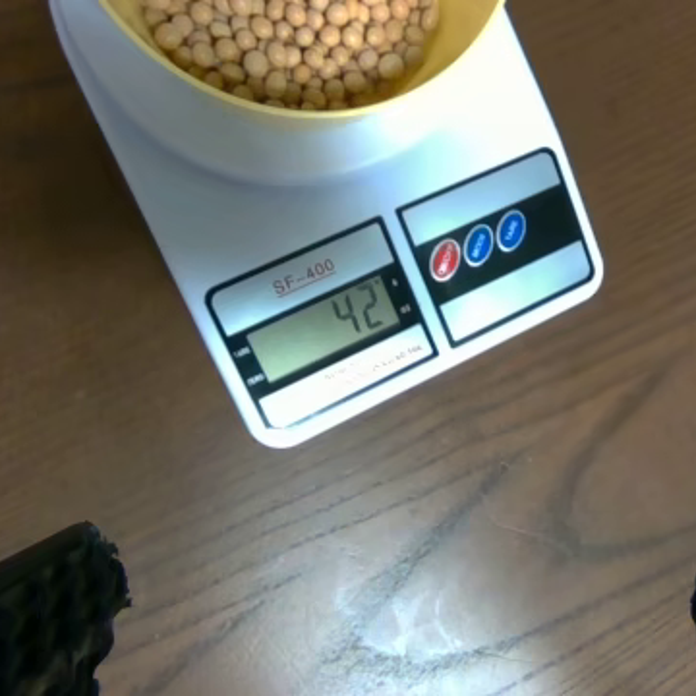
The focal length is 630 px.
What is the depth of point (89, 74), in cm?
20.0
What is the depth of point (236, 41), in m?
0.182
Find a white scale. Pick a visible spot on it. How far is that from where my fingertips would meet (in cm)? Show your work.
Where the fingertips would meet: at (407, 571), depth ≈ 9.5 cm
White scale: at (362, 269), depth ≈ 22.3 cm
Forward = object depth - fingertip depth = 22.3 - 9.5 = 12.8 cm
Right of the fingertips ≈ -1.7 cm
Down from the fingertips ≈ -6.2 cm
Straight-line distance = sqrt(forward^2 + right^2 + down^2) = sqrt(12.8^2 + (-1.7)^2 + (-6.2)^2) = 14.3 cm
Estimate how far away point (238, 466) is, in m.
0.232
